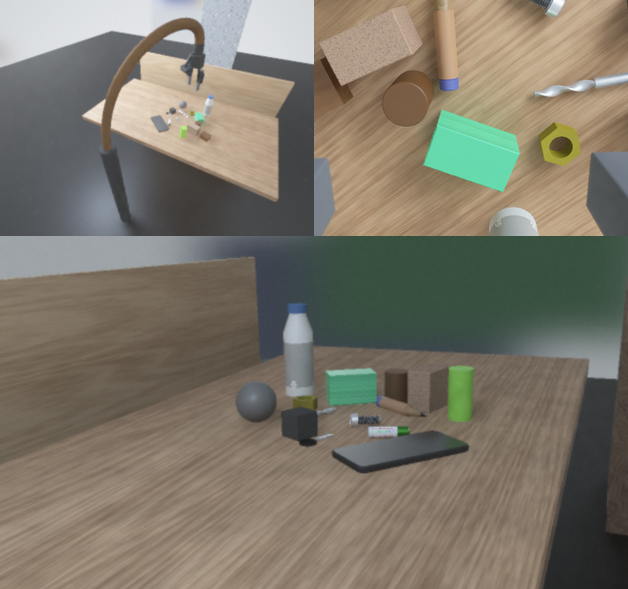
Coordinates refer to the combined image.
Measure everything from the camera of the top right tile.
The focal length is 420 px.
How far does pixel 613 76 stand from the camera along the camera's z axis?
0.360 meters

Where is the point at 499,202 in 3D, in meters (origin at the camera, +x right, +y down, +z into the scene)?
(0.027, 0.082, 0.406)

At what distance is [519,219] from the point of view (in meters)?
0.385

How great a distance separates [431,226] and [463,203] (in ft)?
0.138

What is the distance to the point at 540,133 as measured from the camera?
1.260ft

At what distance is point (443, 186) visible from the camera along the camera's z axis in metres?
0.402

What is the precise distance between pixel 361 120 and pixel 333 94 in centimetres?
4.5

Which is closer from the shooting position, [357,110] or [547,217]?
[357,110]

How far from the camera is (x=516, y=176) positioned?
0.397 m

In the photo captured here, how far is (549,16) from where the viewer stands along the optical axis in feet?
1.119

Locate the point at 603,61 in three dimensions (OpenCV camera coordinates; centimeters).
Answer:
(11.3, -4.8, 36.4)

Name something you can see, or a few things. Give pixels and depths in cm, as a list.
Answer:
- box (372, 44): 30.5 cm
- nut (564, 153): 37.9 cm
- cylinder (408, 98): 32.5 cm
- marker (445, 37): 34.3 cm

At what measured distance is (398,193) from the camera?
405 mm

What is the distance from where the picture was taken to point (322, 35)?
361mm

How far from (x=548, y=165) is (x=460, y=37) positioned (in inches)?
5.67

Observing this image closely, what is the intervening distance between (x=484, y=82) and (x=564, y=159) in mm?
98
